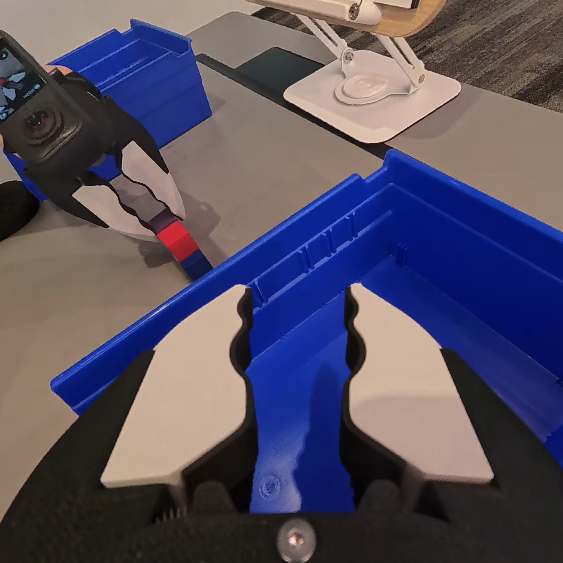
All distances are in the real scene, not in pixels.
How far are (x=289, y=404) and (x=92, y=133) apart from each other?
0.730 ft

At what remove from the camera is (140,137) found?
1.007 ft

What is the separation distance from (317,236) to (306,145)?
0.26 meters

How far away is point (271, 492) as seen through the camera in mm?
226

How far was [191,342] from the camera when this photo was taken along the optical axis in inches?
3.82

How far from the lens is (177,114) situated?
541 millimetres

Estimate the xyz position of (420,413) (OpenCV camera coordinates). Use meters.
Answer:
(0.031, 0.030, 0.071)

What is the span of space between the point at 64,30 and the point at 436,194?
3035 millimetres

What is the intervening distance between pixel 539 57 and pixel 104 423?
2407 mm

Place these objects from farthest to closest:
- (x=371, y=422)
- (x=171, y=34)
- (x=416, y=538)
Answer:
(x=171, y=34), (x=371, y=422), (x=416, y=538)

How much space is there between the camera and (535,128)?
1.231 feet

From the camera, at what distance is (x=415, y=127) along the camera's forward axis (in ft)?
1.41

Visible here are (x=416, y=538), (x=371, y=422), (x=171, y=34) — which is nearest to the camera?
(x=416, y=538)

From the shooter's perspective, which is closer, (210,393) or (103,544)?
(103,544)

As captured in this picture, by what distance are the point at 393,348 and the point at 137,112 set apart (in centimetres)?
53.6

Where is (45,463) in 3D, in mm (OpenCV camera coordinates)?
(-45, 36, 66)

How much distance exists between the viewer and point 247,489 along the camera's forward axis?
0.23 metres

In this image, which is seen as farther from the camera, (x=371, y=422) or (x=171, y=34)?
(x=171, y=34)

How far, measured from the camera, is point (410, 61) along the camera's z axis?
0.43 meters

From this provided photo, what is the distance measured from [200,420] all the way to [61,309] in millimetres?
396

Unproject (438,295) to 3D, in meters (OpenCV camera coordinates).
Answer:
(0.138, 0.014, 0.281)

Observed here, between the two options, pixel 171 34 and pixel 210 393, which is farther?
pixel 171 34

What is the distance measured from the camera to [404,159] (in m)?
0.24
